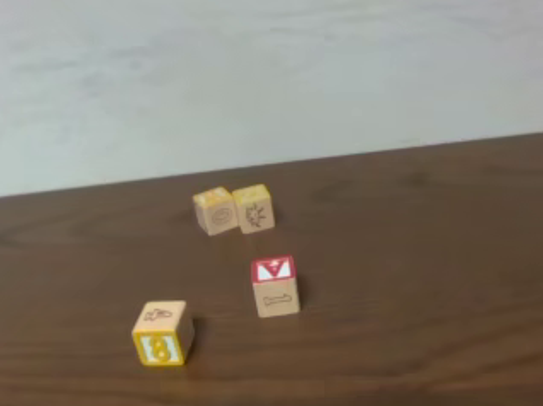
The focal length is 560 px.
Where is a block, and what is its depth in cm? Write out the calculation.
Position in the image: (164, 323)
Edge pixels: (163, 302), (163, 365)
Span in the image = 365 - 302 = 63 px
Actual span ≈ 4.1 cm
Depth = focal length · actual span / span in the image = 560 · 4.1 / 63 = 36.4 cm
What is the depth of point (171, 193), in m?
0.59
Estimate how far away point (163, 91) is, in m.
0.58
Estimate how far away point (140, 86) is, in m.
0.58
